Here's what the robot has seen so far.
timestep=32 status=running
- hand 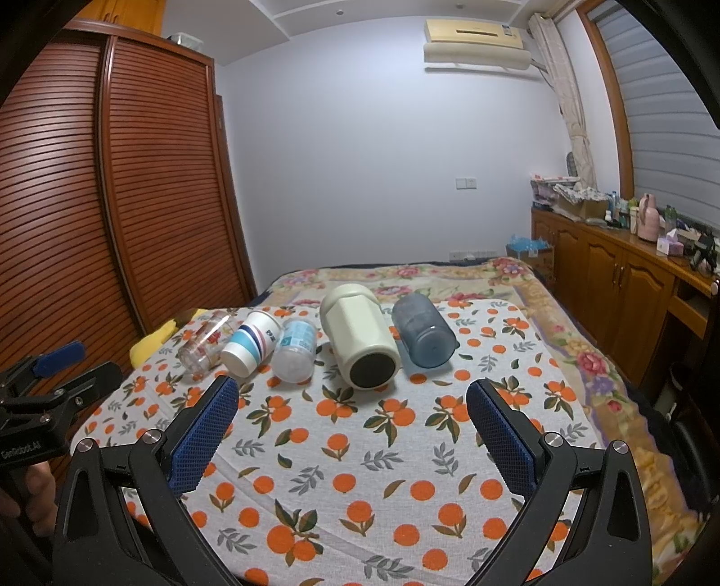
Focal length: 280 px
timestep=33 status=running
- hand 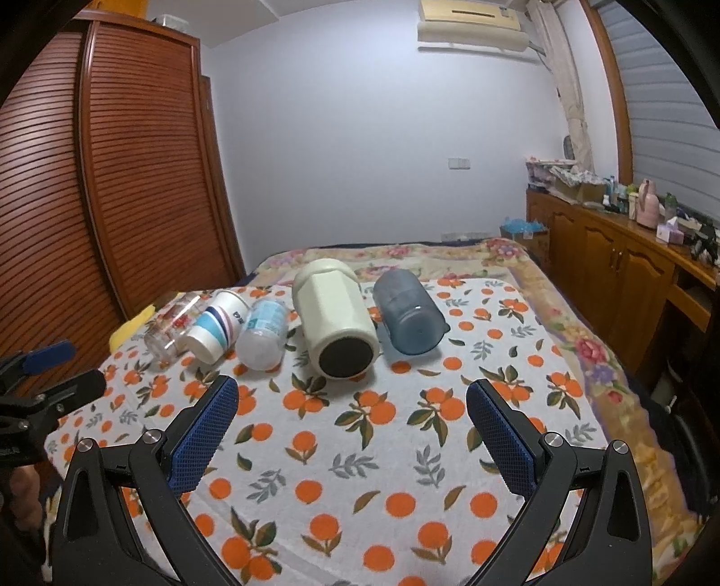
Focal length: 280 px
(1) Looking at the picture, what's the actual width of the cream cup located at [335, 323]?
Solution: About 6.9 cm.
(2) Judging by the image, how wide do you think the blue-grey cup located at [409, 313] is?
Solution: About 5.9 cm.
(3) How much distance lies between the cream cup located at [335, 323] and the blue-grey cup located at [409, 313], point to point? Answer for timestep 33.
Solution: About 7.8 cm.
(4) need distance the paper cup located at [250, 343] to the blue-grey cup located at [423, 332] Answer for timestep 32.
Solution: About 22.9 cm.
